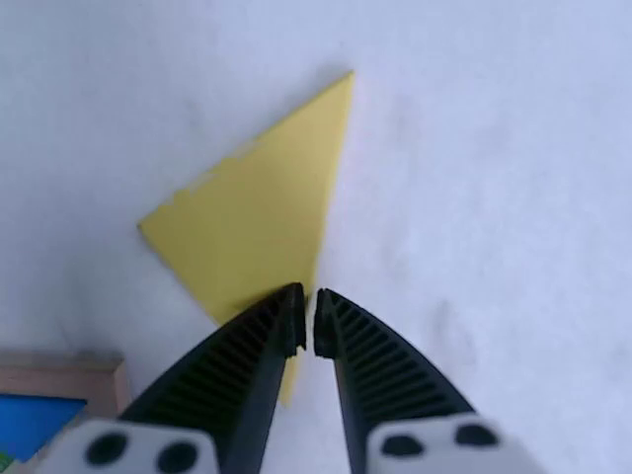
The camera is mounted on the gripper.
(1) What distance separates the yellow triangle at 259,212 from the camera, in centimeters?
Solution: Depth: 12.5 cm.
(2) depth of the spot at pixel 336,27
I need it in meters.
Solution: Roughly 0.109 m from the viewpoint.
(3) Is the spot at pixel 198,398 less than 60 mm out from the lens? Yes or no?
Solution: no
